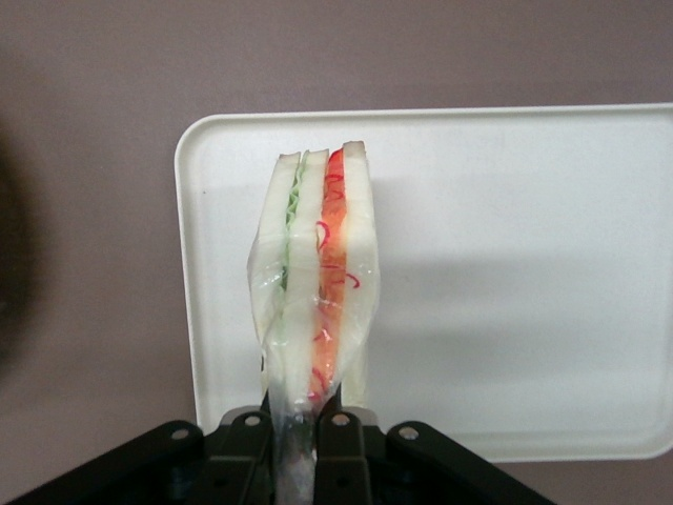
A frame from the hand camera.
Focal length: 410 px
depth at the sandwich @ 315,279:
17 centimeters
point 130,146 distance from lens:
29 centimeters
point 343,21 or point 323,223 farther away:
point 343,21
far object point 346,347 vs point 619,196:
point 619,196
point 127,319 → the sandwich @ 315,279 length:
21 centimeters
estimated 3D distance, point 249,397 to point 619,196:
32 centimeters
